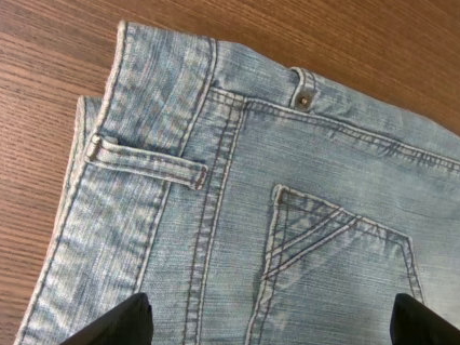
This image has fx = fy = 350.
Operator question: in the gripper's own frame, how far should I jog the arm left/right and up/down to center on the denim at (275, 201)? right: 1 millimeter, down: 28 millimeters
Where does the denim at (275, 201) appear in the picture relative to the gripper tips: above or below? above
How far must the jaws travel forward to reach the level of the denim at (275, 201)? approx. 113 millimeters
